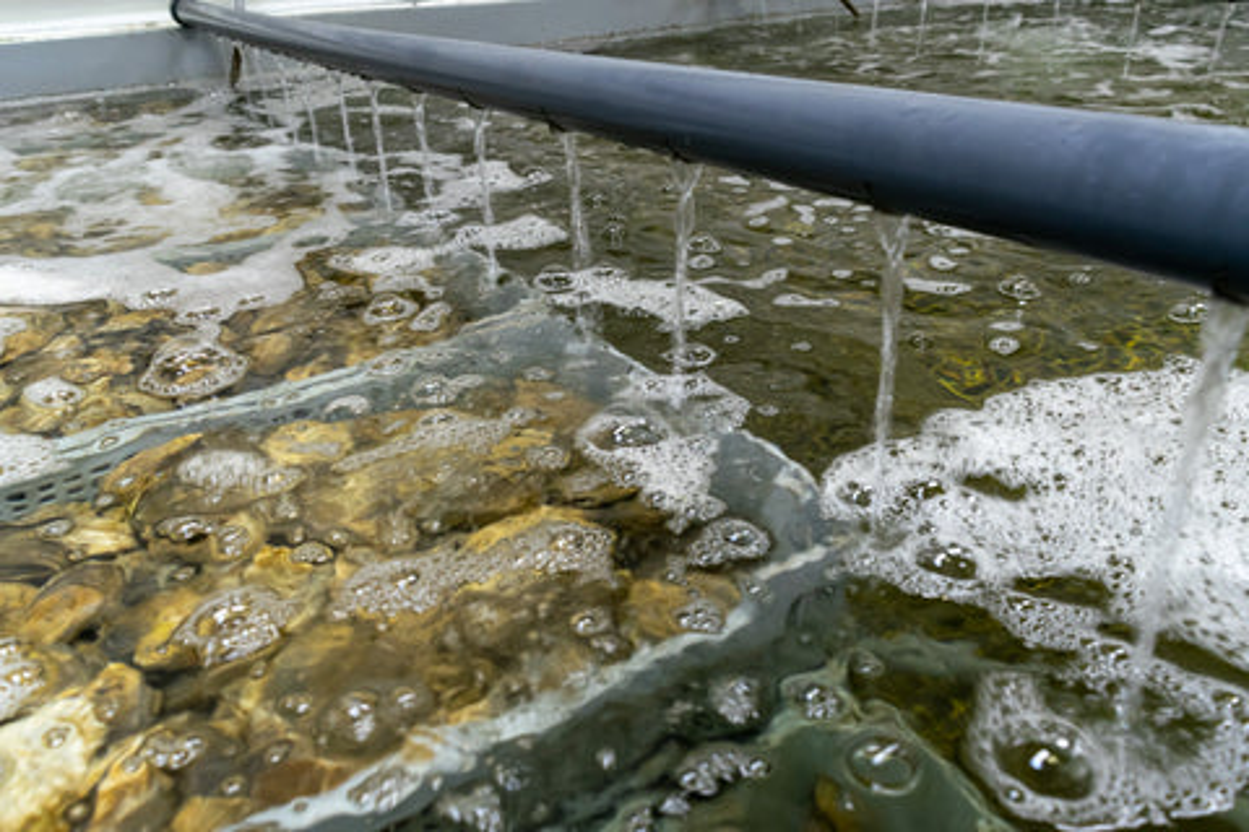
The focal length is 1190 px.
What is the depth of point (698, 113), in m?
0.609
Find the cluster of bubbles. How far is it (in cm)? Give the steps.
Position in the image: (474, 568)
Endpoints: (334, 601), (612, 539)
Apparent size = √((612 - 334)² + (601 - 539)²) = 285 px
True size ≈ 14.8 cm
Depth = focal length × true size / apparent size = 1190 × 14.8 / 285 = 61.8 cm
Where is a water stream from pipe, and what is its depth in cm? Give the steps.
Position in the image: (888, 341)
Endpoints: (878, 523), (896, 217)
Apparent size = √((896 - 878)² + (523 - 217)²) = 307 px
True size ≈ 15.1 cm
Depth = focal length × true size / apparent size = 1190 × 15.1 / 307 = 58.5 cm
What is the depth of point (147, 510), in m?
0.669
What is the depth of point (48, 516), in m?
0.669
